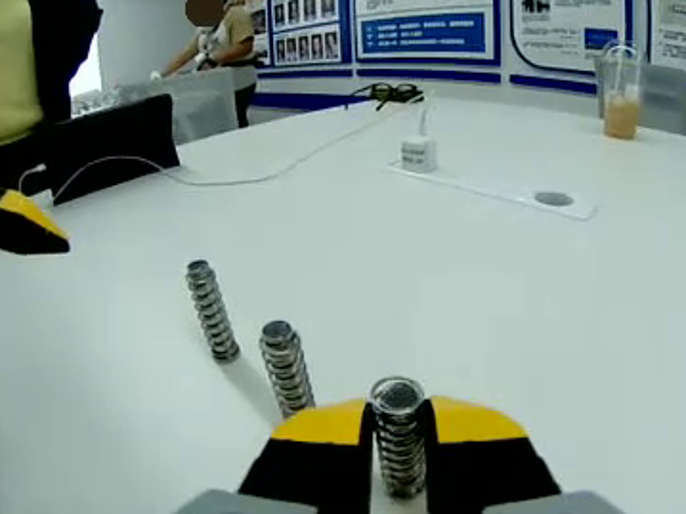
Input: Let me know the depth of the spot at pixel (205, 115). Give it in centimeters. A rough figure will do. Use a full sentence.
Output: The camera is separated from the spot at pixel (205, 115) by 136 cm.
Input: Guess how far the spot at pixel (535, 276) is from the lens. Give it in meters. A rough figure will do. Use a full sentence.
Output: The spot at pixel (535, 276) is at a depth of 0.25 m.
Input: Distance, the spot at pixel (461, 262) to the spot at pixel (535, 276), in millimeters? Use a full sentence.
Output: The estimated distance from the spot at pixel (535, 276) to the spot at pixel (461, 262) is 55 mm.
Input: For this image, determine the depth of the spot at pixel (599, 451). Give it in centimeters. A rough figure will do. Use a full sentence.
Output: From where the picture was taken, the spot at pixel (599, 451) is about 13 cm away.
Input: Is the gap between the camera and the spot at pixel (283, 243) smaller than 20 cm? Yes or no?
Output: no
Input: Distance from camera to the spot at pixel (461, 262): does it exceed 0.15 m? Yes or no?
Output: yes
